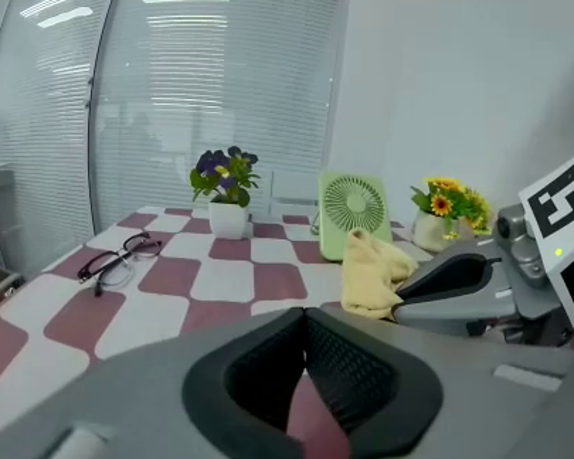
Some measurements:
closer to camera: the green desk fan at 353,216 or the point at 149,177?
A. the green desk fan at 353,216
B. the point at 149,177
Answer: A
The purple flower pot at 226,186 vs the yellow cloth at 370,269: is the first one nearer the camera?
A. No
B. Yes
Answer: A
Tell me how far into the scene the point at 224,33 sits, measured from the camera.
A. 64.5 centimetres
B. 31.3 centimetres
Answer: A
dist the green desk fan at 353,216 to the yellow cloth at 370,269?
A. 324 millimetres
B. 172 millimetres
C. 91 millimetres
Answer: B
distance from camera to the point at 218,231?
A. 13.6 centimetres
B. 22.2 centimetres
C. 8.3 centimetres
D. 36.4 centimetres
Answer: D
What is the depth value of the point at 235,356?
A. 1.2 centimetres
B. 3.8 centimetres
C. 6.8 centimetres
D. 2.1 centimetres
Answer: C
